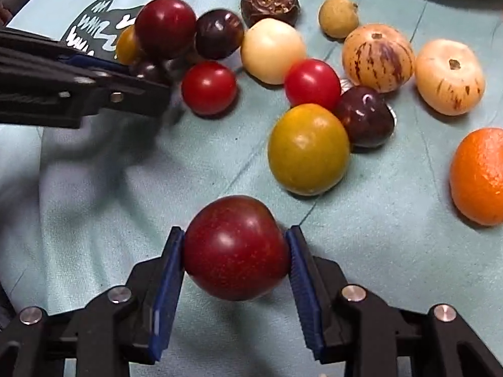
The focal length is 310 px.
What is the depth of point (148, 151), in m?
0.18
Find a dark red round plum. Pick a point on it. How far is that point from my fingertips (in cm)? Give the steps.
Where the fingertips would meet: at (240, 242), depth ≈ 12.9 cm
Dark red round plum: at (237, 245), depth ≈ 9.9 cm
Forward = object depth − fingertip depth = 9.9 − 12.9 = -3.0 cm
Right of the fingertips ≈ -0.1 cm
Down from the fingertips ≈ -0.8 cm
Straight-line distance = √(forward² + right² + down²) = √((-3.0)² + (-0.1)² + (-0.8)²) = 3.1 cm
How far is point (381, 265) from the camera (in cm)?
12.7
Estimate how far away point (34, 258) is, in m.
0.17
